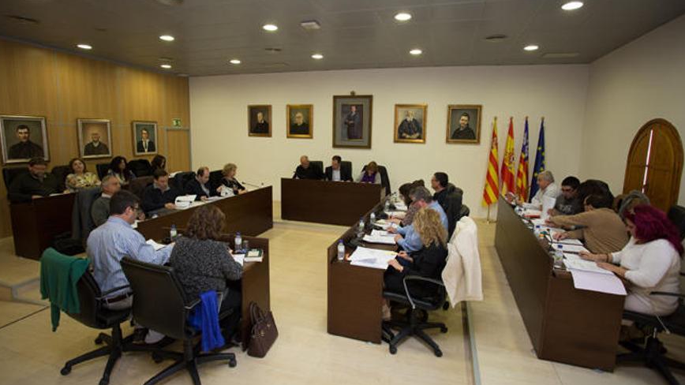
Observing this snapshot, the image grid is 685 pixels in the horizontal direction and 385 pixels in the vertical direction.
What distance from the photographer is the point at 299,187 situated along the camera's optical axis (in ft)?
22.8

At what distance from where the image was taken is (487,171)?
742cm

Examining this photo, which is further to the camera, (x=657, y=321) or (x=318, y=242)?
(x=318, y=242)

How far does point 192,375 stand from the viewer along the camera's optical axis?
8.48 ft

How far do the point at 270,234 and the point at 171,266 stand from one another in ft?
12.7

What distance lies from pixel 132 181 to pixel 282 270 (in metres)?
2.72

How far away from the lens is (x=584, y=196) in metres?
4.09

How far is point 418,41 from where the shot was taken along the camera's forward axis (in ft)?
17.8

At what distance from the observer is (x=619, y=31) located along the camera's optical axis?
4680 millimetres

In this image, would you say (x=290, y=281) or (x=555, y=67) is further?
(x=555, y=67)

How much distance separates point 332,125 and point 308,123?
589 mm

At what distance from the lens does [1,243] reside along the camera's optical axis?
5.52 m

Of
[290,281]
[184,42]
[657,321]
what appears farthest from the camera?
[184,42]

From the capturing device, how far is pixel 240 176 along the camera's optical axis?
924 cm

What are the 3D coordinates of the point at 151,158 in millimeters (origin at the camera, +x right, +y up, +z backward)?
(-4420, 773, -8316)

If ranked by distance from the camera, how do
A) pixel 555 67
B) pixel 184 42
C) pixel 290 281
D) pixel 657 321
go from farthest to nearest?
pixel 555 67 → pixel 184 42 → pixel 290 281 → pixel 657 321

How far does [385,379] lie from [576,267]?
1.71 meters

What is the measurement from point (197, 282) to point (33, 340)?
1921 mm

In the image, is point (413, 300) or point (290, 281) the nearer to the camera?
point (413, 300)

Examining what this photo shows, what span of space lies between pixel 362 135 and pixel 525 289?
5238mm

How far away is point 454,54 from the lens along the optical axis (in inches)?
248

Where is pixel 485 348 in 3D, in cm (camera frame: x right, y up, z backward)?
(122, -133, -308)

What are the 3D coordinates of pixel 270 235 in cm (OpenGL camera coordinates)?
(-129, -77, -643)
